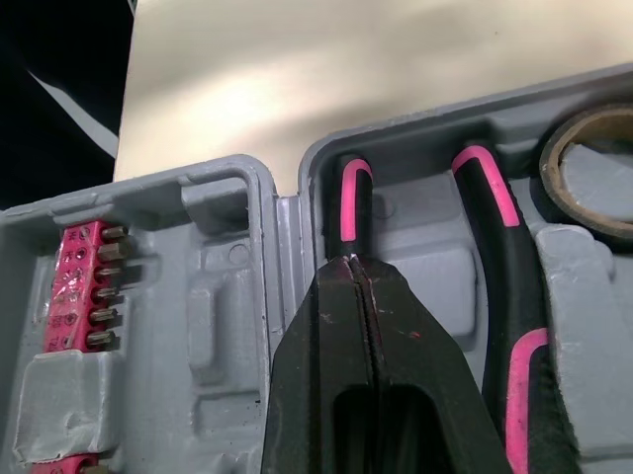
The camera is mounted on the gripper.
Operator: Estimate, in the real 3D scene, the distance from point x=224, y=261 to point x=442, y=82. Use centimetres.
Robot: 10.2
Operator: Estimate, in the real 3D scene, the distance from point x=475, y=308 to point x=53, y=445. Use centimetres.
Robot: 13.1
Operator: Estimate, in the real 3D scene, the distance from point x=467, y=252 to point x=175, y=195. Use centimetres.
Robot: 9.9
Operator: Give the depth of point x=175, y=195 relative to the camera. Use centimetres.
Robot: 13.6
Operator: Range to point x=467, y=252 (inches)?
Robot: 4.5
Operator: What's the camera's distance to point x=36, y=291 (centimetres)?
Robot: 15.3
